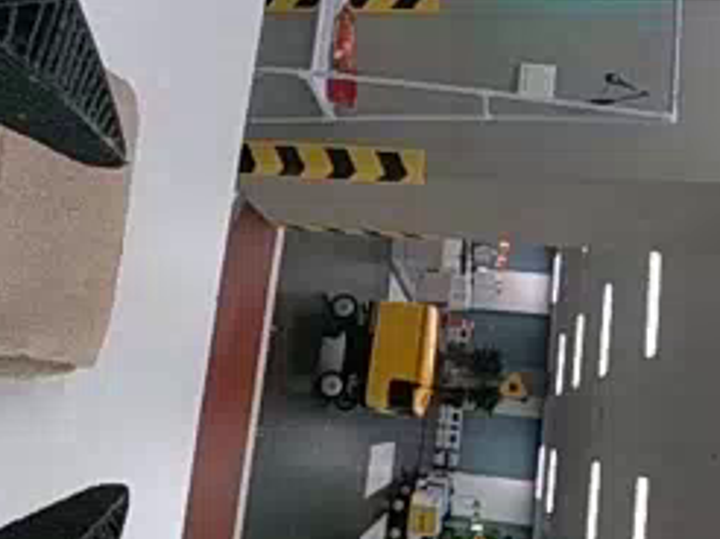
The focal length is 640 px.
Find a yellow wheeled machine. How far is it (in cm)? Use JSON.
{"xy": [379, 347], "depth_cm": 430.2}
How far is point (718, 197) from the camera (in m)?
2.189
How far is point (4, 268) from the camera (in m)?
0.328
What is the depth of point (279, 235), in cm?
325.1
